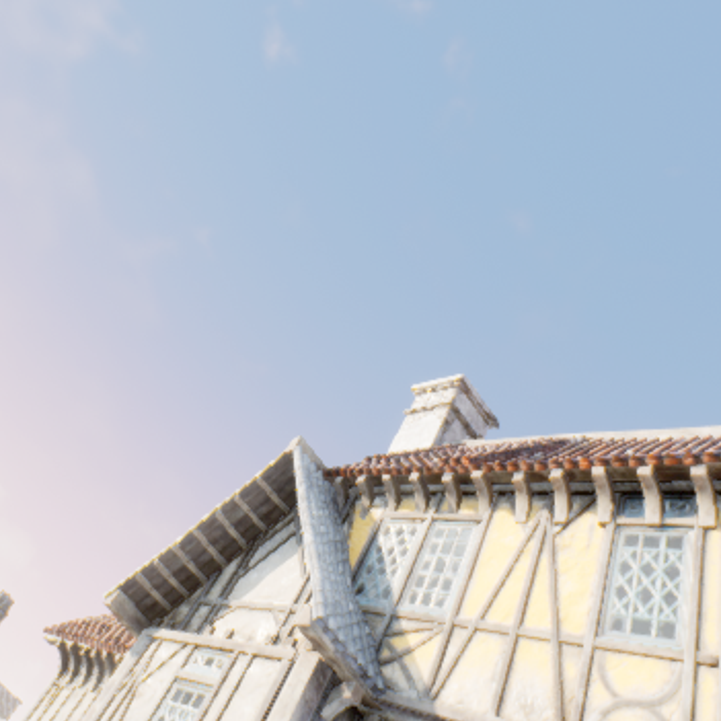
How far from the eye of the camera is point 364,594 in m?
9.32

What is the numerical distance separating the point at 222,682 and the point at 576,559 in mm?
4443

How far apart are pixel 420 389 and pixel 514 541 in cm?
743

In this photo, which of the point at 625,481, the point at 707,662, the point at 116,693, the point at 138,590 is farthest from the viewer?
the point at 138,590

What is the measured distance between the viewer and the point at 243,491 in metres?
11.0

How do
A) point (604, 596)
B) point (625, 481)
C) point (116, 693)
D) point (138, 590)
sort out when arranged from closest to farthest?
point (604, 596) → point (625, 481) → point (116, 693) → point (138, 590)

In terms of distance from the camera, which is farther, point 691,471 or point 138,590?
point 138,590

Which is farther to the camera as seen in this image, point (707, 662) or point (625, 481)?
point (625, 481)

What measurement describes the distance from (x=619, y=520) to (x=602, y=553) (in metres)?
0.46

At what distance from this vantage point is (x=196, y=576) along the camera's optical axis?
36.6 ft

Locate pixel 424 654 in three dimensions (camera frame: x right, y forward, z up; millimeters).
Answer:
(618, 8175, -3141)

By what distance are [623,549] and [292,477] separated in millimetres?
5117

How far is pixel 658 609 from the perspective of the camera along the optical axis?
7237 mm

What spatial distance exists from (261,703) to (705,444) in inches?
270

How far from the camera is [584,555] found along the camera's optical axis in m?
8.10

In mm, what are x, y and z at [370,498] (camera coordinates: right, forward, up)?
(64, 10648, -1969)

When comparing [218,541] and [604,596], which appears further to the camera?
[218,541]

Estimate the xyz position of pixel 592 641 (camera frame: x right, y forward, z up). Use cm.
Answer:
(215, 727, -259)

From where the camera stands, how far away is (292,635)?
8.99 metres

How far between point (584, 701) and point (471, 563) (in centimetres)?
207

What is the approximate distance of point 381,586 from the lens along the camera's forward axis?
9.28 m

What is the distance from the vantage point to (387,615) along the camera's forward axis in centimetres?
881

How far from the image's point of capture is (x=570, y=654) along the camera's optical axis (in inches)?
289
